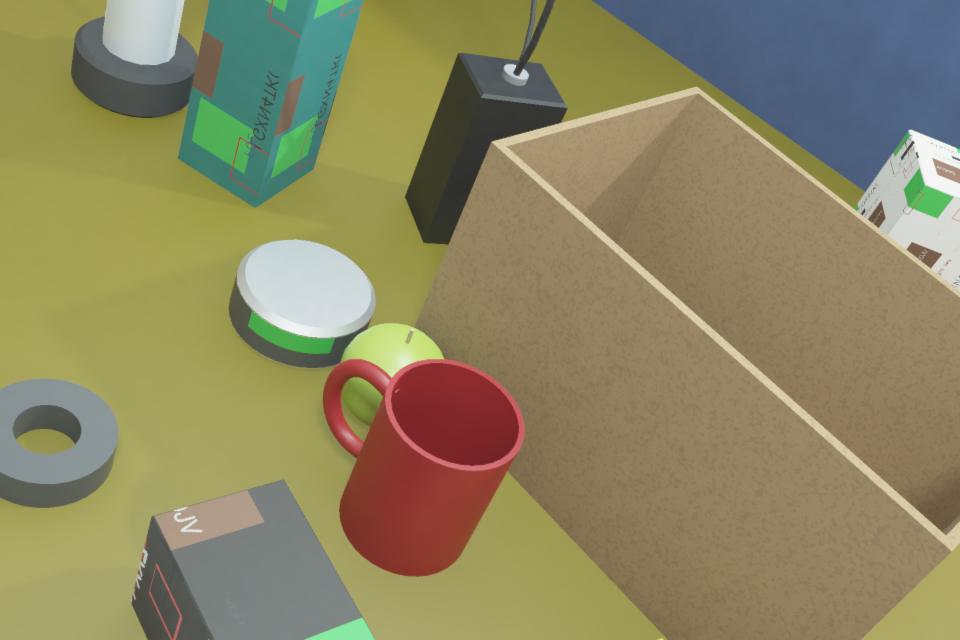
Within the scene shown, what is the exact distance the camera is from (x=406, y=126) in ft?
2.960

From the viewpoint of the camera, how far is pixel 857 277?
689 millimetres

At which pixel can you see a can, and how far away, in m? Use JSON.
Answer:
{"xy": [300, 303], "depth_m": 0.659}

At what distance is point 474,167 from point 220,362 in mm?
222

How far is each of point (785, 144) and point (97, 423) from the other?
770 mm

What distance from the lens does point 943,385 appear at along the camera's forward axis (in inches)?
26.41

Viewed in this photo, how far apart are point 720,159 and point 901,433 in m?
0.207

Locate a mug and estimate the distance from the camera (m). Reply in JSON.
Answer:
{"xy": [406, 484], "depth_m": 0.545}

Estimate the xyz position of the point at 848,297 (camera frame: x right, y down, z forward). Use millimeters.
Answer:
(229, -14, 697)

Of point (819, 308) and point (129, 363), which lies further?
point (819, 308)

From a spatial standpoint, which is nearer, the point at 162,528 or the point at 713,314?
the point at 162,528

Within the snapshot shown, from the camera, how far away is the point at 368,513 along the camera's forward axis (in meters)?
0.572

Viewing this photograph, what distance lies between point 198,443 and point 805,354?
0.387 m

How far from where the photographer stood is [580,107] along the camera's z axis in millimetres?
1024

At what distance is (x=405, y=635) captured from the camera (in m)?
0.563

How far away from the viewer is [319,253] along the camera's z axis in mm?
698

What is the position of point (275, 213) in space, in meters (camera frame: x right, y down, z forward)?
(-0.140, -0.073, 0.768)

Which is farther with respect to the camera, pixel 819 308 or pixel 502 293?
pixel 819 308

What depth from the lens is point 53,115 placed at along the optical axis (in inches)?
30.05
